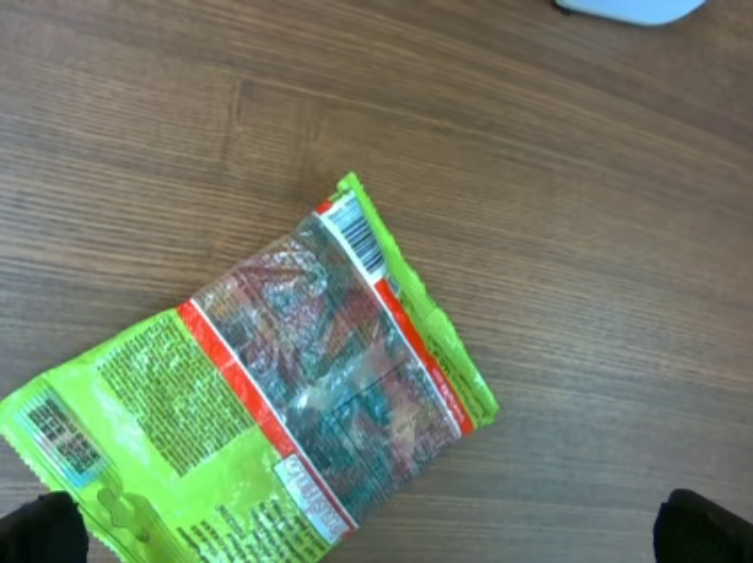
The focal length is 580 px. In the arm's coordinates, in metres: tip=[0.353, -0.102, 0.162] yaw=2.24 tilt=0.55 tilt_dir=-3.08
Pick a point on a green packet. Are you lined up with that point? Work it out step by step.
Green packet: at (248, 408)
Going straight down, the gripper lands at: (248, 392)
Gap right in the image ≈ 0.000 m
Gap up in the image ≈ -0.006 m
Image right, in the arm's axes = (cos(yaw), sin(yaw)) = (cos(2.24), sin(2.24)) = (-0.620, 0.784)
Image up, in the arm's axes = (-sin(yaw), cos(yaw)) = (-0.784, -0.620)
Move = gap right × image right + gap up × image up = 0.000 × (-0.620, 0.784) + (-0.006) × (-0.784, -0.620) = (0.005, 0.004) m
Target = tip + move = (0.353, -0.102) + (0.005, 0.004) = (0.358, -0.098) m
Distance to move = √(0.005² + 0.004²) = 0.006 m
Lined up (within 0.02 m)? 0.006 < 0.02, so yes
